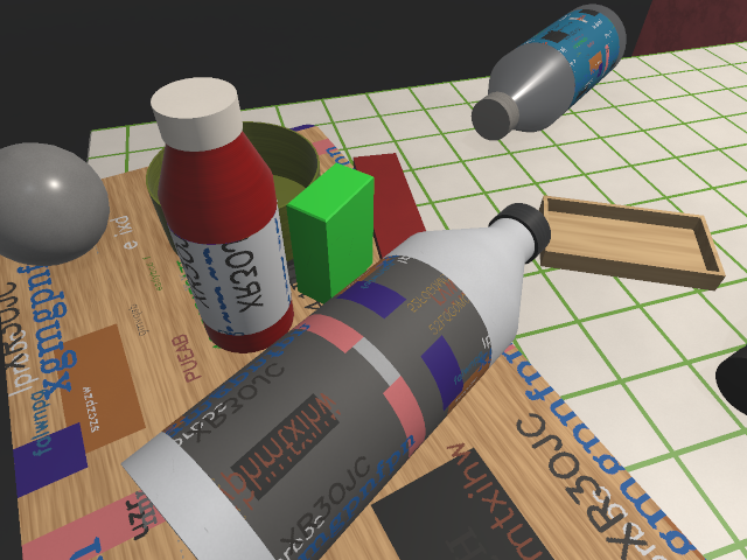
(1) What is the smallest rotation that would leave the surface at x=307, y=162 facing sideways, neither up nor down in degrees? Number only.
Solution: 1
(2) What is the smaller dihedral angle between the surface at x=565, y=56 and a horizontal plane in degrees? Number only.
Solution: 32
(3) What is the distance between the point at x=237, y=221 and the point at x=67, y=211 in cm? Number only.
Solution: 12.2
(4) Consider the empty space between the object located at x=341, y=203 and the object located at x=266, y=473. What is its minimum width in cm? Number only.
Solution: 2.3
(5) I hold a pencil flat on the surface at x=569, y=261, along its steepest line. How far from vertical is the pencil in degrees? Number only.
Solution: 0
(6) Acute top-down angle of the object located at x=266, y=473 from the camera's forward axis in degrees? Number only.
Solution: 41
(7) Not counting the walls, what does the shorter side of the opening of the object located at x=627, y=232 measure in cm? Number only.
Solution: 4.7
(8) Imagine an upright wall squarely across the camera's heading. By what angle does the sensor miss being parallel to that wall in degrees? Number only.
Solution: 47
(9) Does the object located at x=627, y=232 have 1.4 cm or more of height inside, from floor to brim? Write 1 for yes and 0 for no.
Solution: 0
